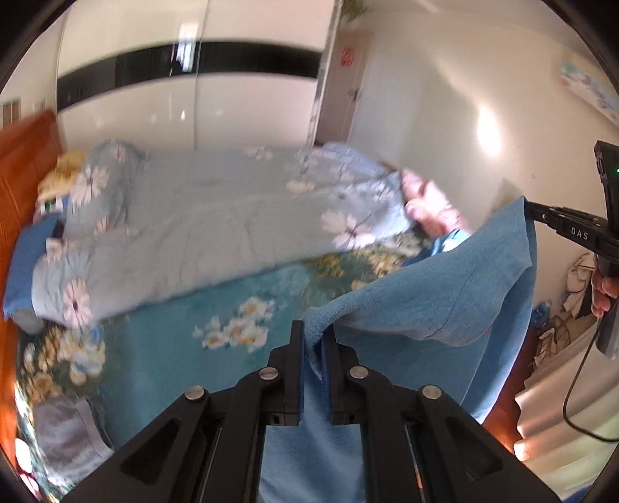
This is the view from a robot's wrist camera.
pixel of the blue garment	<445, 294>
